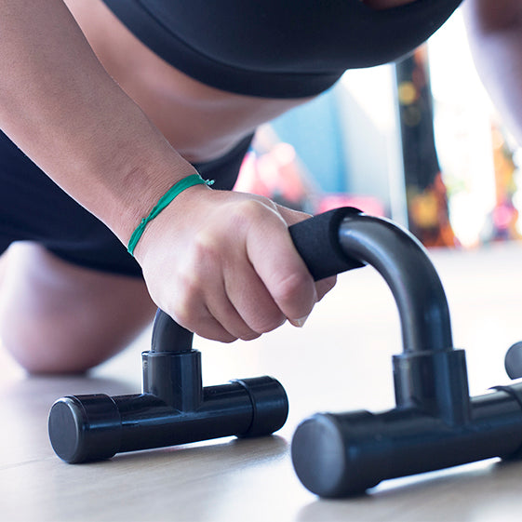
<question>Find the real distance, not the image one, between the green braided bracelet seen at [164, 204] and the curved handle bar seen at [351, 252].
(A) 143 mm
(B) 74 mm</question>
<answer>(A) 143 mm</answer>
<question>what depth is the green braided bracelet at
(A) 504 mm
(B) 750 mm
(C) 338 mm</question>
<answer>(B) 750 mm</answer>
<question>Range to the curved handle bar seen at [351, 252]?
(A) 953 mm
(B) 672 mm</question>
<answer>(B) 672 mm</answer>
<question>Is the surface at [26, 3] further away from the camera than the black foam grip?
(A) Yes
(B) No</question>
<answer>(A) Yes</answer>
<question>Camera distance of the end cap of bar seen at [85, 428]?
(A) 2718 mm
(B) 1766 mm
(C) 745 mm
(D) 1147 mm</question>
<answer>(C) 745 mm</answer>
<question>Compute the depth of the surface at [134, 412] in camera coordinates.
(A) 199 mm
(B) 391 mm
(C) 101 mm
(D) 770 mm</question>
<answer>(D) 770 mm</answer>
